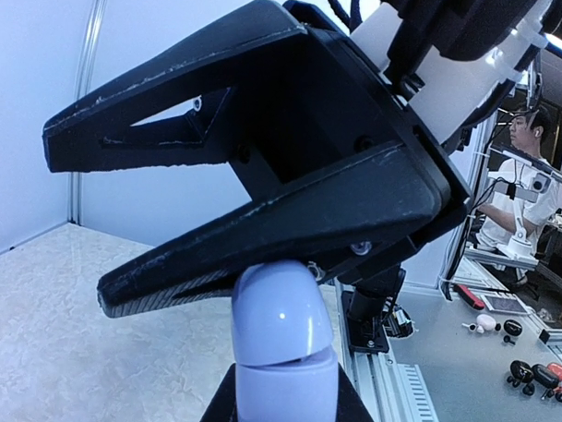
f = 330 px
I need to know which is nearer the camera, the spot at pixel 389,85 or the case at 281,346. case at 281,346
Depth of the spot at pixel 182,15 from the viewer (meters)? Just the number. 0.672
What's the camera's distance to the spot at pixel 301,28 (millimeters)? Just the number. 87
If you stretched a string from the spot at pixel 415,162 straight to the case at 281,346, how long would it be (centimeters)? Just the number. 5.6
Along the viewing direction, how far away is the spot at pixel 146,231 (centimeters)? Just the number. 81.4
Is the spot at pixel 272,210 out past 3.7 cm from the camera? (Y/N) Y
